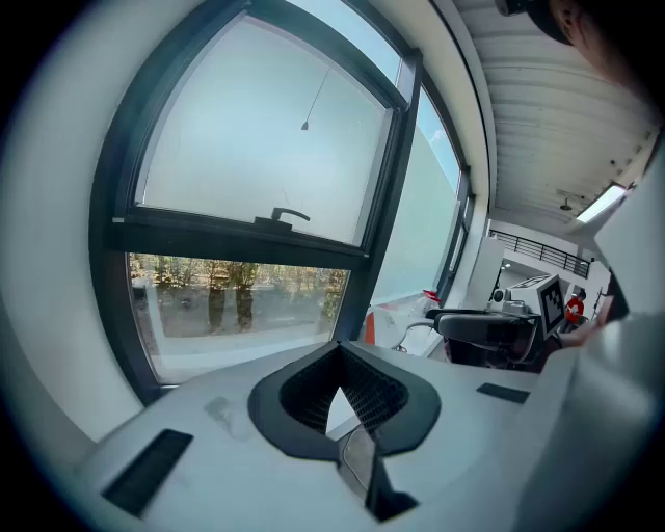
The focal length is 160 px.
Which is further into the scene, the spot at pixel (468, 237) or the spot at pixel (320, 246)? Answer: The spot at pixel (468, 237)
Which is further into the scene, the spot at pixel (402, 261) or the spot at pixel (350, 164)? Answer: The spot at pixel (402, 261)
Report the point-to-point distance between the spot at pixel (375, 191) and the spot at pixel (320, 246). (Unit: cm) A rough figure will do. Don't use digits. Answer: Thirty-seven centimetres
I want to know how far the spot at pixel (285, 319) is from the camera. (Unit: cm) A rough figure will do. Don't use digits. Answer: Sixty-seven centimetres
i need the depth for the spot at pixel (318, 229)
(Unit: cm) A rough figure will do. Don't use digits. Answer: Sixty centimetres
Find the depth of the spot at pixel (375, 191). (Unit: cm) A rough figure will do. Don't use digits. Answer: Sixty-six centimetres
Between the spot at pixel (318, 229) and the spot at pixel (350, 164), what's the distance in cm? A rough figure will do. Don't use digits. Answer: Thirty-one centimetres
